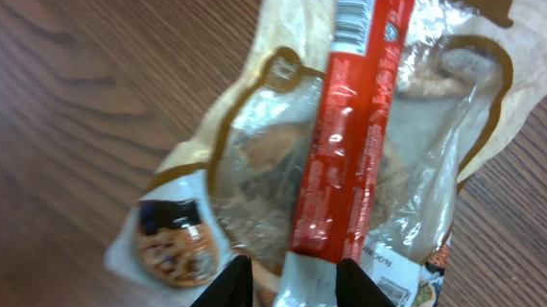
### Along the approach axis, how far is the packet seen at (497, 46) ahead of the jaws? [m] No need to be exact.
0.07 metres

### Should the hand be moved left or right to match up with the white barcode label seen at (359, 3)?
Right

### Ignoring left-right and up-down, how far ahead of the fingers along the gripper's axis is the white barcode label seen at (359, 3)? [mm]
70 millimetres

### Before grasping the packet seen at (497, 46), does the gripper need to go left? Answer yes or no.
No

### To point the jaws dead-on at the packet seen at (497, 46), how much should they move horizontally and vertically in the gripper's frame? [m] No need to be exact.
0.09 metres to the right, then 0.06 metres up

